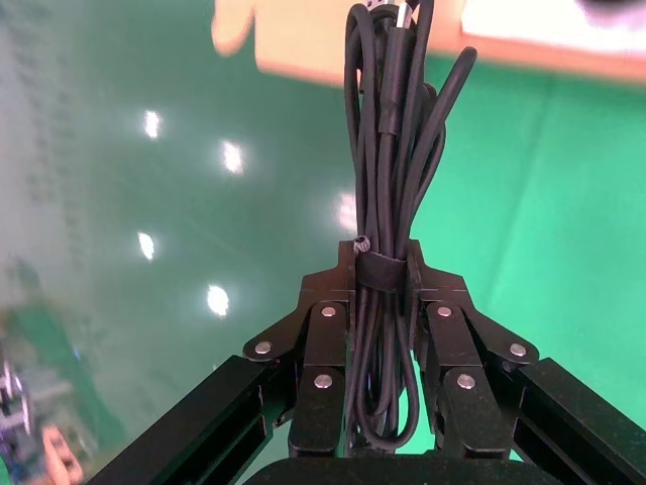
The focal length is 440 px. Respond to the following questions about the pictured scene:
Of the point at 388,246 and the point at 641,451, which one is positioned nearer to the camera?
the point at 641,451

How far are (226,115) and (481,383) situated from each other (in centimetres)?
49.3

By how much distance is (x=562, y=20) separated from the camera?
0.936 feet

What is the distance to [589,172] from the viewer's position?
293 mm

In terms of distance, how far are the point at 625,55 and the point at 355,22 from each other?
221 mm

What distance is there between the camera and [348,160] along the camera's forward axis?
0.425m

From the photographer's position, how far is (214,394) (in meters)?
0.094

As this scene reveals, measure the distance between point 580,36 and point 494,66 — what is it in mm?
60

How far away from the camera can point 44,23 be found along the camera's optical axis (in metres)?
0.797

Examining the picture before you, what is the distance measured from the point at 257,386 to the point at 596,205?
290mm

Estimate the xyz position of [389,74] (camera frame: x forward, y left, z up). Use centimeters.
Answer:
(13.9, -2.1, 5.4)

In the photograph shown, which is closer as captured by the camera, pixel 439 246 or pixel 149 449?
pixel 149 449

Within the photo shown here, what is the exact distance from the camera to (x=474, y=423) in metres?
0.081

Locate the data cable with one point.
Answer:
(394,152)

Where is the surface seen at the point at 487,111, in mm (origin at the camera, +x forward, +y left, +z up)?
(332, -127, 101)

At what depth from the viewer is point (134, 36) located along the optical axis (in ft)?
2.028

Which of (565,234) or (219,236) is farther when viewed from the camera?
(219,236)

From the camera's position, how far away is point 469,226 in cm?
35.7
